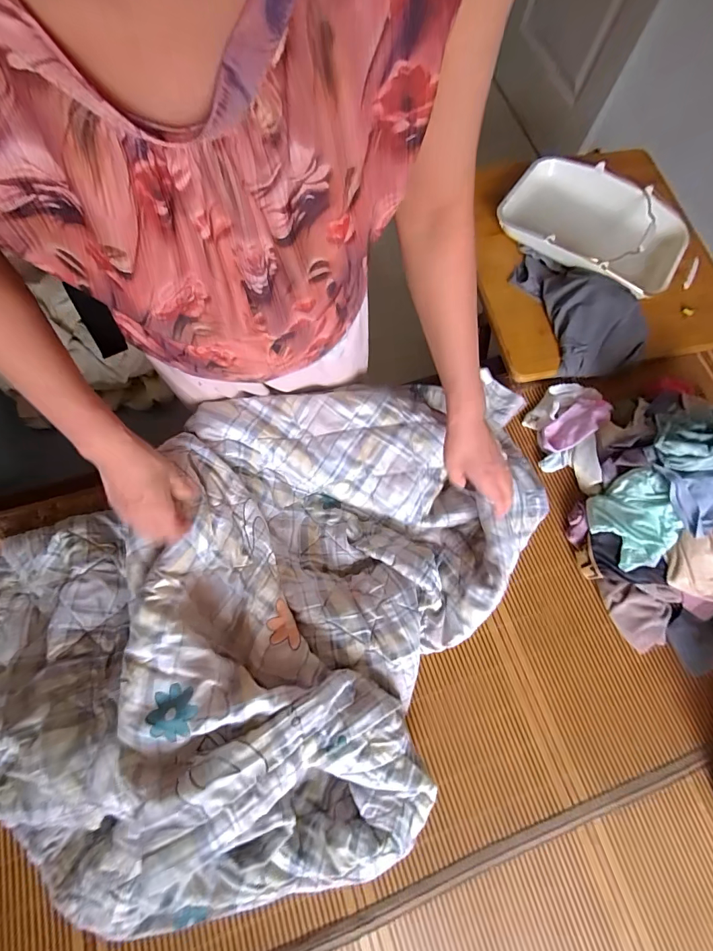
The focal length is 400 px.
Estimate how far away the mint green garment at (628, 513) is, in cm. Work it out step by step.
Edge pixels: (611, 482), (663, 557)
Physical size ≈ 15.6 cm
Size in the image = √((663 - 611)² + (557 - 482)²) = 91 px
Distance = focal length · physical size / size in the image = 400 · 15.6 / 91 = 68.6 cm
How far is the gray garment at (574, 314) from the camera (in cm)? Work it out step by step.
Edge pixels: (533, 253), (596, 378)
Physical size ≈ 29.5 cm
Size in the image = √((596 - 533)² + (378 - 253)²) = 140 px
Distance = focal length · physical size / size in the image = 400 · 29.5 / 140 = 84.3 cm
